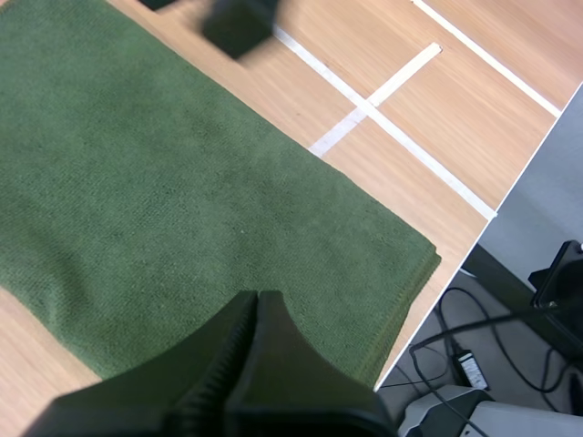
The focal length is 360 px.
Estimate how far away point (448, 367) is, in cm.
99.8
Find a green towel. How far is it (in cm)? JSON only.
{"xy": [155, 200], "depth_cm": 24.3}
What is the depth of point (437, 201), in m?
0.29
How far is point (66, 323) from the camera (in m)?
0.20
